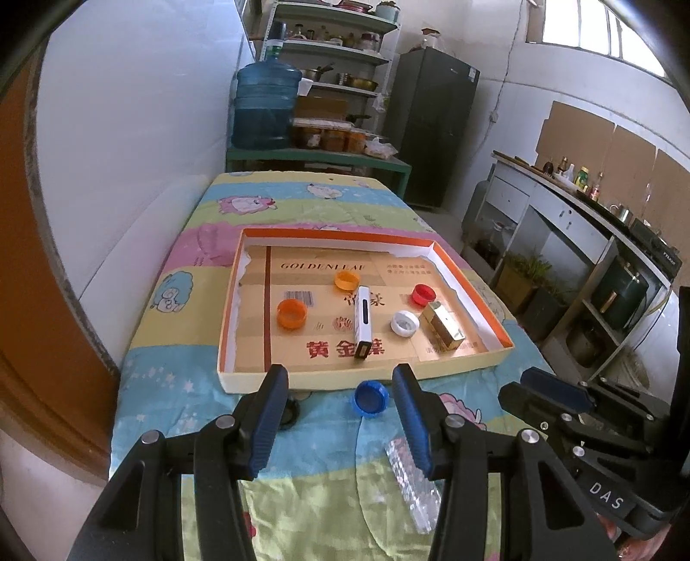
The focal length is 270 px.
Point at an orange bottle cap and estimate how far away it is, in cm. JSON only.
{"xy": [291, 310], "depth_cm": 26.6}
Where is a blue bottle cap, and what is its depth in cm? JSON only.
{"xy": [370, 398], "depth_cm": 21.2}
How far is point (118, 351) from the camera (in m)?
0.192
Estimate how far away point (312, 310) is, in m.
0.285
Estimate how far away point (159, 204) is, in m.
0.298
